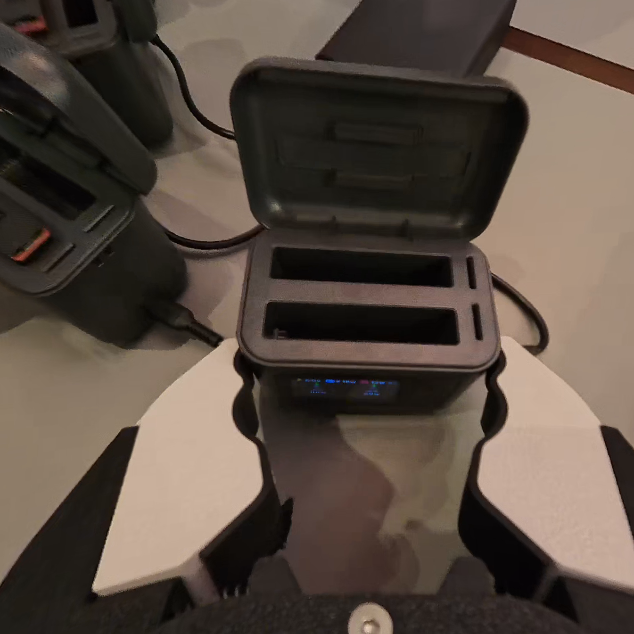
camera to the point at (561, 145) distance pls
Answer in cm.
Roughly 19.7cm.
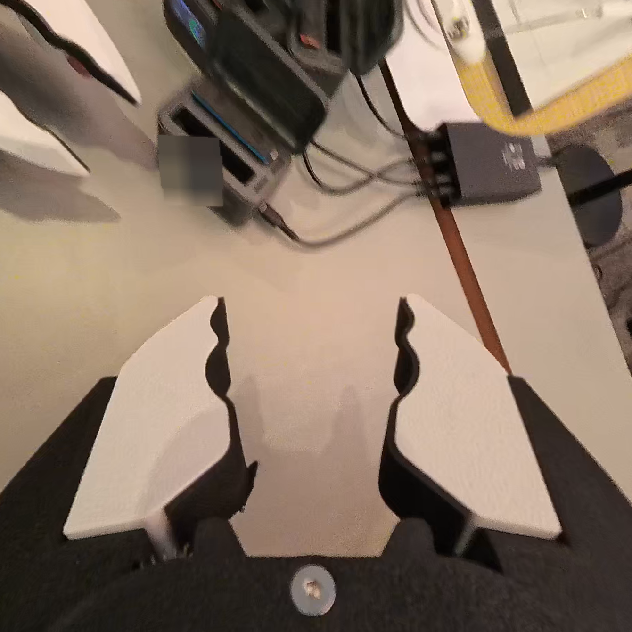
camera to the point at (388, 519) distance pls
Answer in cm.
Roughly 29.3cm.
